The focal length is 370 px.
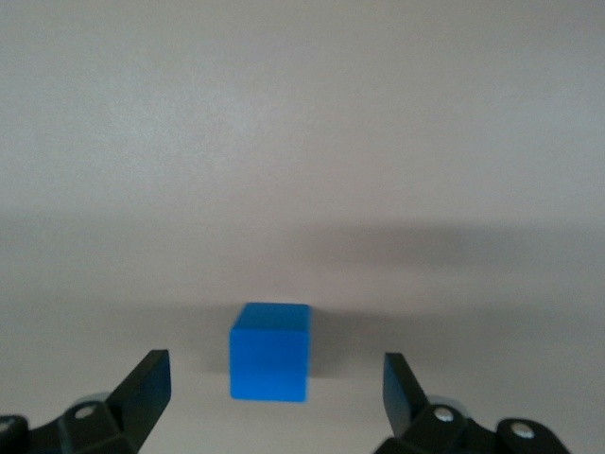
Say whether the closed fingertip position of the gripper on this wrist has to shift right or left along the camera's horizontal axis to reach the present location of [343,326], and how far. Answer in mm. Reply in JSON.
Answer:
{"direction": "right", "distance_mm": 40}

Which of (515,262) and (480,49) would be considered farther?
(515,262)

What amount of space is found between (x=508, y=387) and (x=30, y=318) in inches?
14.66

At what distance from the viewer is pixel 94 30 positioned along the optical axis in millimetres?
248

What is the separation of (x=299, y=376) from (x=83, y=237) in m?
0.188

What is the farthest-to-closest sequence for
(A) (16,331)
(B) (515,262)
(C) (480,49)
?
(A) (16,331) > (B) (515,262) > (C) (480,49)

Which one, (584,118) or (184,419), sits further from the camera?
(184,419)

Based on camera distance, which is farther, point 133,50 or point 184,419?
point 184,419

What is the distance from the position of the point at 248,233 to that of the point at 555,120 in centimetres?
22.5

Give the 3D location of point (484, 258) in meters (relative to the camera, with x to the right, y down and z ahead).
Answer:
(0.129, 0.022, 0.261)

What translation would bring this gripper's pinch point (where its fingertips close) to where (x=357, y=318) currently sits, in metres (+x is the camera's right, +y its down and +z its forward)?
(0.050, 0.007, 0.108)

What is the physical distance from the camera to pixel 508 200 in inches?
10.00

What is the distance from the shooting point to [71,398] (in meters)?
0.292

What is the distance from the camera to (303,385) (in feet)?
0.746

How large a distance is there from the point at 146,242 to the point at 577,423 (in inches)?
13.91

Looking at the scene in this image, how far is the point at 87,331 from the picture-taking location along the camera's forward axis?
283 millimetres

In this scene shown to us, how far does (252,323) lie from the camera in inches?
9.22

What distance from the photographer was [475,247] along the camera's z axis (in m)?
0.260

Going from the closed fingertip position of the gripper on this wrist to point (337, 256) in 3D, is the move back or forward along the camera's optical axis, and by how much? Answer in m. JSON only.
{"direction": "forward", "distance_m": 0.102}

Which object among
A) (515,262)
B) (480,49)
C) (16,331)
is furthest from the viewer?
(16,331)

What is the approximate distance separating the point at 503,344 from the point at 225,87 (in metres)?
0.274

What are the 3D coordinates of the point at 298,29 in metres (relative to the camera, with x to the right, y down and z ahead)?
(-0.004, -0.133, 0.243)

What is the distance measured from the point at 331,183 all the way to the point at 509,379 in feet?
0.659

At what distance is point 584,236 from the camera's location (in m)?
0.256

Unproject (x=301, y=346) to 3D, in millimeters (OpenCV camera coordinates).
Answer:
(-2, 72, 224)

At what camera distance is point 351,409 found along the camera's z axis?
28.4 cm

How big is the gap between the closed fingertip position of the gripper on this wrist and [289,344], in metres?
0.062
